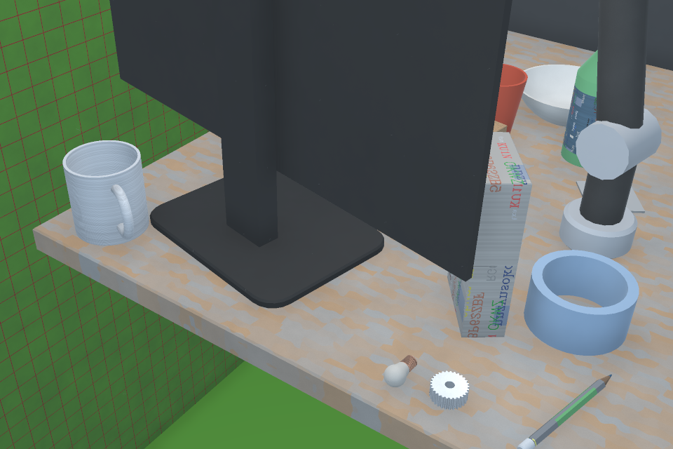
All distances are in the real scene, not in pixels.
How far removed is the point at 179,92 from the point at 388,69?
12.93 inches

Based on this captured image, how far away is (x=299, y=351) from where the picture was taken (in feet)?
2.37

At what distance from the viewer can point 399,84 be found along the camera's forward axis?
63.3cm

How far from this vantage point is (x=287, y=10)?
0.70m

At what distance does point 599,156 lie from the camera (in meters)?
0.79

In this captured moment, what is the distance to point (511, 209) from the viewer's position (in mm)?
663

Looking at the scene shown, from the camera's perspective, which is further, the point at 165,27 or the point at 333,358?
the point at 165,27

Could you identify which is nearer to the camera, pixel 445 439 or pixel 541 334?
pixel 445 439

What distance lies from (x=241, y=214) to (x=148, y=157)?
26.77 inches

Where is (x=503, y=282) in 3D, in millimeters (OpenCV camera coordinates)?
(146, 50, 706)

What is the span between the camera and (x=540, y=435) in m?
0.64

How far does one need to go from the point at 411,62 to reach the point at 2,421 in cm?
109.0

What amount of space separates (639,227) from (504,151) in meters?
0.29

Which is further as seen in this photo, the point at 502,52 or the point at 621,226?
the point at 621,226

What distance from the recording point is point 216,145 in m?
1.03

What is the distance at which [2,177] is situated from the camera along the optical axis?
1.21 metres

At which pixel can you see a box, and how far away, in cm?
(495, 245), 68.3 cm

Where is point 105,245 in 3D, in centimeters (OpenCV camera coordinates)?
(-24.1, 2.2, 84.7)

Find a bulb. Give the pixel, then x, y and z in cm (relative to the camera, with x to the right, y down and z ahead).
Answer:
(399, 371), at (5.3, 12.3, 67.8)
